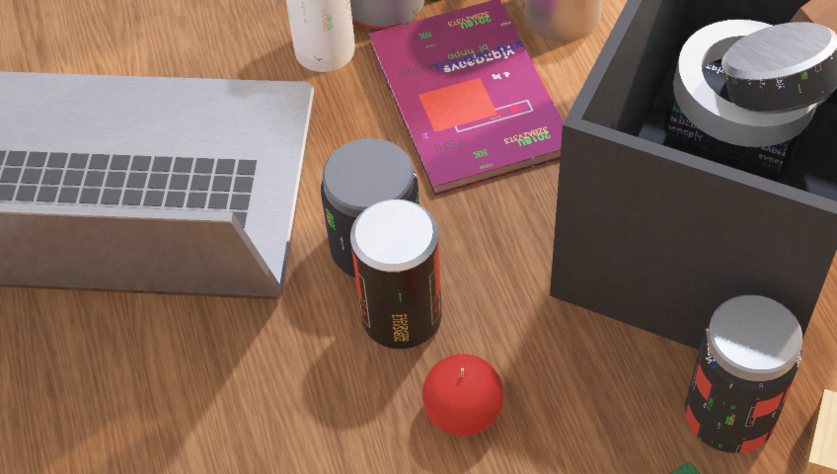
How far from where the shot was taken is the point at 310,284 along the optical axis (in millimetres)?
1130

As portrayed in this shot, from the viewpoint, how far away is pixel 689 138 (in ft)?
3.81

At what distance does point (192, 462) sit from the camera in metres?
1.04

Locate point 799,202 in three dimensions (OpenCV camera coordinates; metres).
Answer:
(0.252, -0.022, 0.890)

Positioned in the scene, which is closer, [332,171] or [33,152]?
[332,171]

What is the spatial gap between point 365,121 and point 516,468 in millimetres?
368

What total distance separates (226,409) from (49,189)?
0.898 feet

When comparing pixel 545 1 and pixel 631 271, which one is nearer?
pixel 631 271

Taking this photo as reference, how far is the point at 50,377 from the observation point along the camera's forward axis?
1.09m

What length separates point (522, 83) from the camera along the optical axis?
123.1cm

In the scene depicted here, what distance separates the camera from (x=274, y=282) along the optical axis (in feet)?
3.56

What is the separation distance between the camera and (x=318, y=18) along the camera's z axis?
1.21 m

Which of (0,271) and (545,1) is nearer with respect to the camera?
(0,271)

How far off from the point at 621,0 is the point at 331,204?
1.344ft

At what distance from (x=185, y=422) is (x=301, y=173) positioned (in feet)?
0.83

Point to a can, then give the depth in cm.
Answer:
(398, 273), 99.5 cm

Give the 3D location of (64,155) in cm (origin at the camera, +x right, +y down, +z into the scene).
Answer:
(-31.6, -7.3, 120.4)

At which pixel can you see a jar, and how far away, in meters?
[743, 373], 0.931 meters

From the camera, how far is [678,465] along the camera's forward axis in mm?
1023
